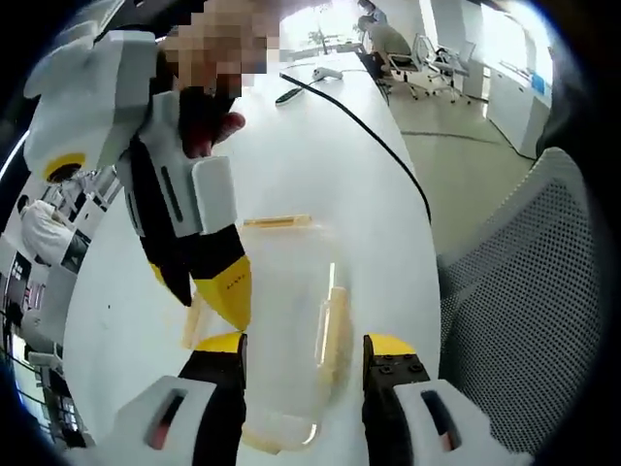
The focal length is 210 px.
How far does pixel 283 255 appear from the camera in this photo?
0.239 m

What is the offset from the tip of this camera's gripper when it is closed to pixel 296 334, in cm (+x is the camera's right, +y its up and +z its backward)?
(-0.9, -4.2, -6.4)

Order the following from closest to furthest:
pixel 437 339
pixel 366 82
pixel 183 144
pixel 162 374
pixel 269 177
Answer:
pixel 183 144
pixel 437 339
pixel 162 374
pixel 269 177
pixel 366 82

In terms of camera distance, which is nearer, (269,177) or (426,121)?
(269,177)

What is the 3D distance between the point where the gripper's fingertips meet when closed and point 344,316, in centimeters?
7.6

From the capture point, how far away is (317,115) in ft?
1.376

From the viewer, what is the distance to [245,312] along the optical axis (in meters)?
0.116

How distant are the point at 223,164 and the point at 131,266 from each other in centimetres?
43.8

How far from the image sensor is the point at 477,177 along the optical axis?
1.171 meters

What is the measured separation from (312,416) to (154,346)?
9.71 inches

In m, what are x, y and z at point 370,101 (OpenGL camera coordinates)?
(0.157, 0.348, -0.414)

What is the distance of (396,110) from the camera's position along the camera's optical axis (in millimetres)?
1887

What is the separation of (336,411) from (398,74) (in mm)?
3692

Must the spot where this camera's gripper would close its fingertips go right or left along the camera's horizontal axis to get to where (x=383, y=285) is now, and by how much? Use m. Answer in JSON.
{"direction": "right", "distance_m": 0.078}

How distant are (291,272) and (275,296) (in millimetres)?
33

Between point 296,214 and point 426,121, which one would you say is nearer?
point 296,214

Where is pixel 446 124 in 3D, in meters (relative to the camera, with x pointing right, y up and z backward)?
(1.502, 1.244, -1.579)

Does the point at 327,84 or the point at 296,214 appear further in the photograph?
the point at 327,84

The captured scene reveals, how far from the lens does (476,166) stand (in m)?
1.220

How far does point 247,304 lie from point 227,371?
54mm

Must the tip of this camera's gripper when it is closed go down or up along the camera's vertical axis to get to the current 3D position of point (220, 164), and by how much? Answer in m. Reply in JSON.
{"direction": "up", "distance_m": 0.083}

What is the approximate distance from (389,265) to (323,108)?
1.401 ft

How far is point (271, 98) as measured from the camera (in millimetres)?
595

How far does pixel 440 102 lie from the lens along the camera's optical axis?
186.7 cm

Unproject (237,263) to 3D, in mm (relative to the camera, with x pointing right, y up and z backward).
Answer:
(-37, -12, -103)

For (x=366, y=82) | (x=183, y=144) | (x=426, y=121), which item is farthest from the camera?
(x=426, y=121)

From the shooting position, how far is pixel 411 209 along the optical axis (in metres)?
0.229
